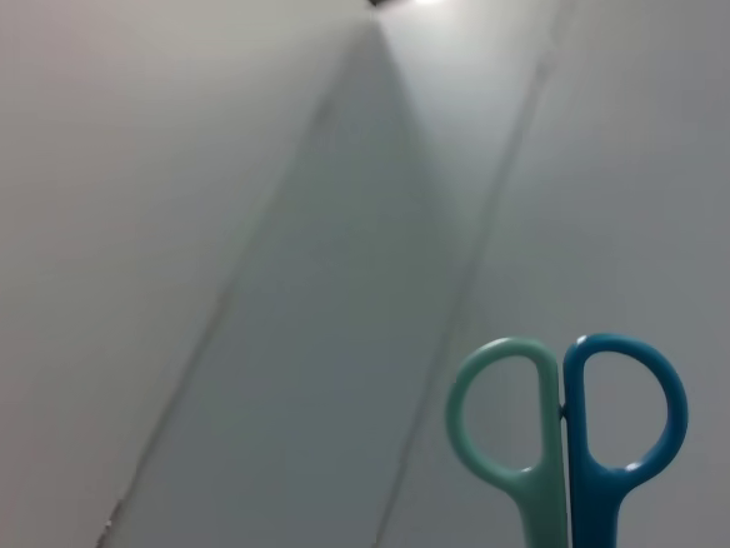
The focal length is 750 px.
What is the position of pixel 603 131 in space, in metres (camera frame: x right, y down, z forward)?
(0.221, -0.132, 0.703)

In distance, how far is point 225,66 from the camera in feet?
3.13

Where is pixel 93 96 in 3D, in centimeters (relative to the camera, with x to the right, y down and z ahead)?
(-29.2, -19.0, 83.3)

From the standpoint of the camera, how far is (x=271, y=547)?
65.8cm

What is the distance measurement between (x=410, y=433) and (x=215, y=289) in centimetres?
39.0

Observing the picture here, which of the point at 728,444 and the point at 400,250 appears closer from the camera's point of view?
the point at 728,444

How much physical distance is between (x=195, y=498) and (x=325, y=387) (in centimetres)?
17.7

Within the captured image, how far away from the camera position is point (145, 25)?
88.0cm

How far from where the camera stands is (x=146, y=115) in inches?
34.53

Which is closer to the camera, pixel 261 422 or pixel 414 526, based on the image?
pixel 414 526

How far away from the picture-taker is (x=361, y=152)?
0.96 meters

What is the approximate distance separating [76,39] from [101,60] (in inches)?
1.26

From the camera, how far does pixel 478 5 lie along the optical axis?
1.00 meters

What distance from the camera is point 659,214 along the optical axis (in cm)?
60.5

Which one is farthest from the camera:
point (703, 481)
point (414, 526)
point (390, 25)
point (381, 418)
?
point (390, 25)

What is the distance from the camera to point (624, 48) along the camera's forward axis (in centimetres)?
75.6

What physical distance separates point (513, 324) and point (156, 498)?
434mm

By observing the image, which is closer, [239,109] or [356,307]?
[356,307]

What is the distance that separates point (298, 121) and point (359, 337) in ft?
1.30

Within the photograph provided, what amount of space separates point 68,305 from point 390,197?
1.199 feet

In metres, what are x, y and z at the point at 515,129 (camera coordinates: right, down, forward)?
(0.157, -0.150, 0.788)

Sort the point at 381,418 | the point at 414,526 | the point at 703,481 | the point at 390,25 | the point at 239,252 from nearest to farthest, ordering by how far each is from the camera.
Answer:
the point at 703,481 → the point at 414,526 → the point at 381,418 → the point at 239,252 → the point at 390,25

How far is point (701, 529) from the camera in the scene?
442 mm
